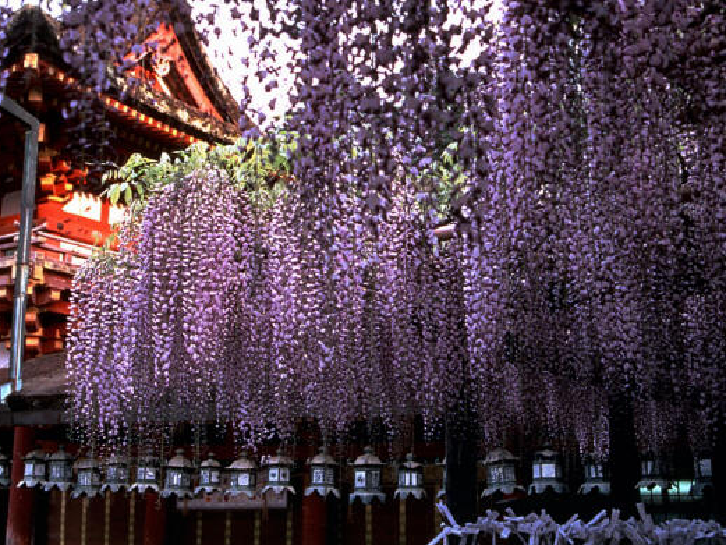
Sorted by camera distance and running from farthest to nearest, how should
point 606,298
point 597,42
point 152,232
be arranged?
point 152,232 → point 606,298 → point 597,42

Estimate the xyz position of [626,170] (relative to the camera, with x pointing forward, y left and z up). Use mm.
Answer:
(4848, -1374, 532)

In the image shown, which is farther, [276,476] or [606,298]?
[276,476]

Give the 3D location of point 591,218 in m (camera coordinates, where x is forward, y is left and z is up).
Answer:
(5.66, -1.39, 0.33)

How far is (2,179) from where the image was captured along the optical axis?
1128 centimetres

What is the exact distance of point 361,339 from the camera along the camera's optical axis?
24.9ft

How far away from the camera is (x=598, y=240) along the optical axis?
19.0 ft

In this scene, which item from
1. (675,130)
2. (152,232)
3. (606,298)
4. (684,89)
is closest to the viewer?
(684,89)

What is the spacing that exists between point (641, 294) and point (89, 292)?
5.47 metres

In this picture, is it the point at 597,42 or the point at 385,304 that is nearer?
the point at 597,42

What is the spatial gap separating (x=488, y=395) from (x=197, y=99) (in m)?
7.17

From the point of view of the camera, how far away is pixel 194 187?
8.21m

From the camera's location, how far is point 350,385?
25.0ft

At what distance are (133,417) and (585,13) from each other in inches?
250

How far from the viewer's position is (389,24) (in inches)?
115

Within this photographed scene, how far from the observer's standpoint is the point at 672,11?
345cm

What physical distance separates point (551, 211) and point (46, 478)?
687 cm

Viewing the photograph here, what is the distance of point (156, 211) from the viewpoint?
8.11 m

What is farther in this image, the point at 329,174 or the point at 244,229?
the point at 244,229

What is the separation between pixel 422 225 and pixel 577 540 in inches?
107

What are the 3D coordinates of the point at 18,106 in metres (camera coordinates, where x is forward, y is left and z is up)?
(9.14, 3.47, 1.67)

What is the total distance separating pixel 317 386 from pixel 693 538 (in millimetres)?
3071

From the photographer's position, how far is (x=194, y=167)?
8.31 metres
